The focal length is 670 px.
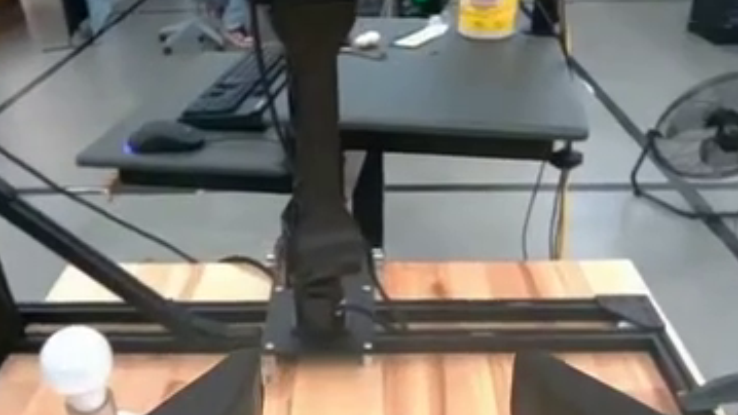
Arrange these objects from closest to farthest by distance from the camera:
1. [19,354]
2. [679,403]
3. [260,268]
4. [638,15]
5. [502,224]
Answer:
[679,403]
[19,354]
[260,268]
[502,224]
[638,15]

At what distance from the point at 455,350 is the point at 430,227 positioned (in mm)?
1858

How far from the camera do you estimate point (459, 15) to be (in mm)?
1357

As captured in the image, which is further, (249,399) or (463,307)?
(463,307)

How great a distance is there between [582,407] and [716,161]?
2986 millimetres

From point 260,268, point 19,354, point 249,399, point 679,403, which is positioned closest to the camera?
point 249,399

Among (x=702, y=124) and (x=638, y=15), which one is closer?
(x=702, y=124)

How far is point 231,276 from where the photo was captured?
2.845 ft

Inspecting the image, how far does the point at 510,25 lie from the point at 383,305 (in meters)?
0.768

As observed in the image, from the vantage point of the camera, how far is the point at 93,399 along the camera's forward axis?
0.541 meters

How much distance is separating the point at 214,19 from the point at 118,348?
434.4 cm

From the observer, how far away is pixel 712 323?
2165 millimetres

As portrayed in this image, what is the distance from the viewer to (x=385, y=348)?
2.409 ft

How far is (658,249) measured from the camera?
2.550m

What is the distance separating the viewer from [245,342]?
73.4 cm

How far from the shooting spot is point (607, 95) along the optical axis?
401.0cm

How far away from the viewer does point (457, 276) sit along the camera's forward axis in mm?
862

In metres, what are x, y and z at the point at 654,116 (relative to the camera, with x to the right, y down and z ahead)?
(1.522, -0.481, 3.711)

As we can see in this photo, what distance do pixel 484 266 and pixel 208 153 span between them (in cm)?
48.2

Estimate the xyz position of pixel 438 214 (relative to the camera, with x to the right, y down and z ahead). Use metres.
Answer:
(0.270, 0.033, 2.672)

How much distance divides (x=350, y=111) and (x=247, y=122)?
0.219 meters

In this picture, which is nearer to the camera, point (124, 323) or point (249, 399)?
point (249, 399)

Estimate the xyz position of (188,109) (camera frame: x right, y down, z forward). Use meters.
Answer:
(-0.316, -0.168, 1.156)
